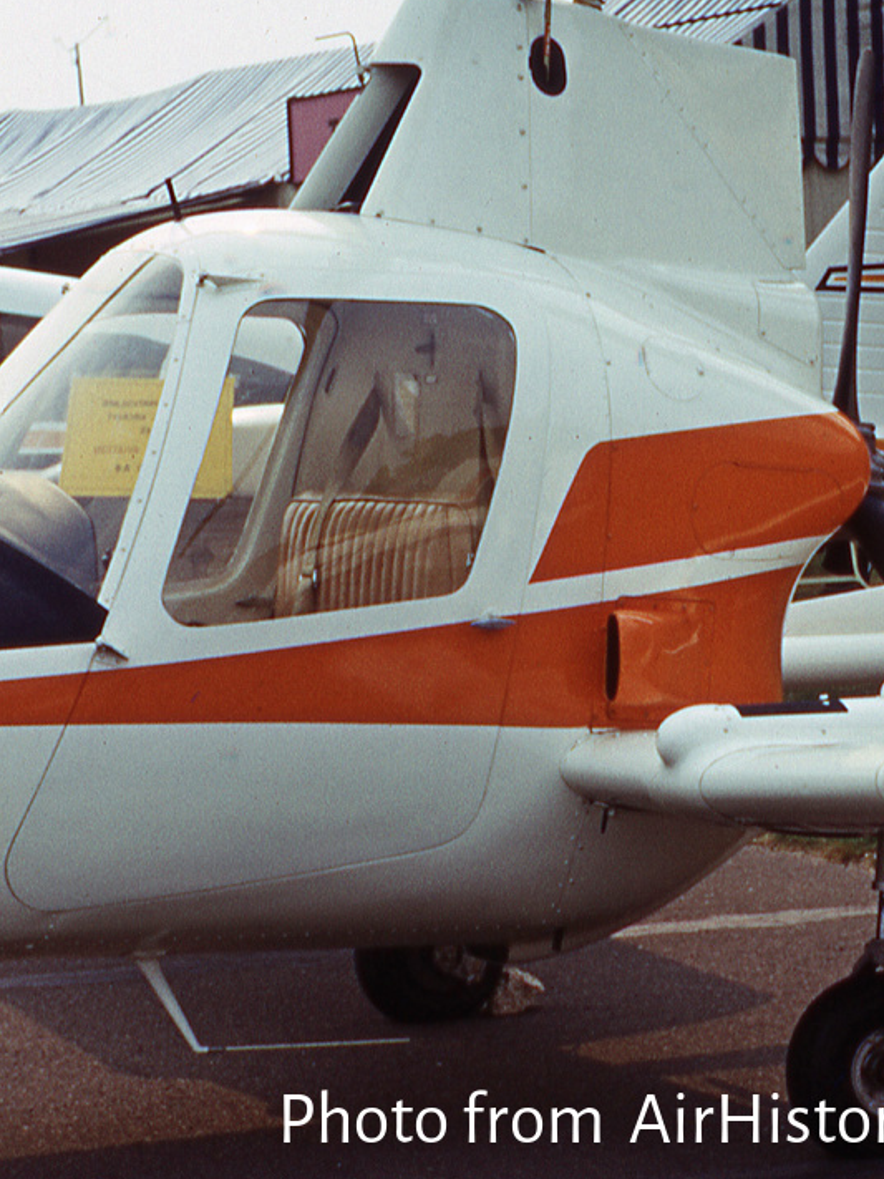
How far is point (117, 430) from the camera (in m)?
4.844
